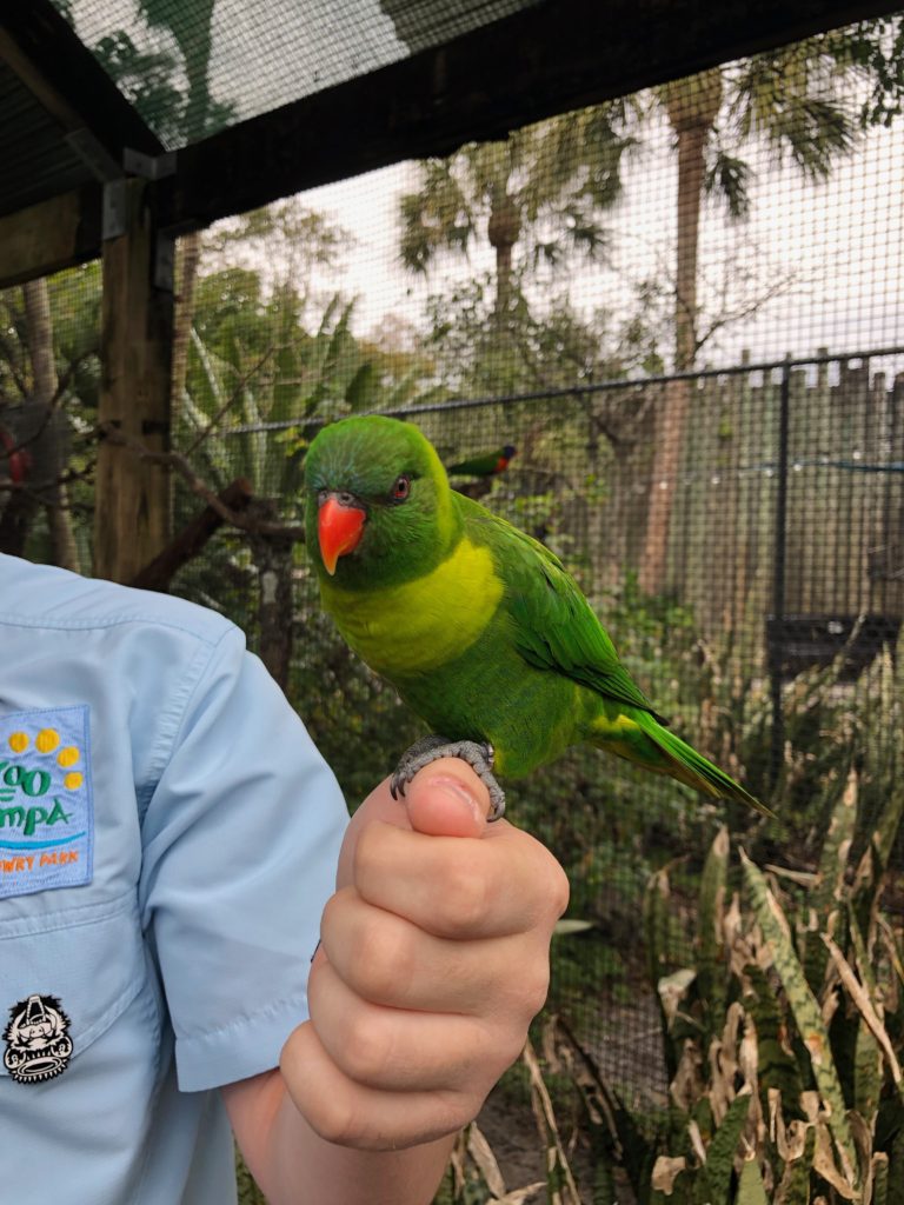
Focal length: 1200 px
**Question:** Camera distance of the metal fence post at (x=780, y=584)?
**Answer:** 4.283 m

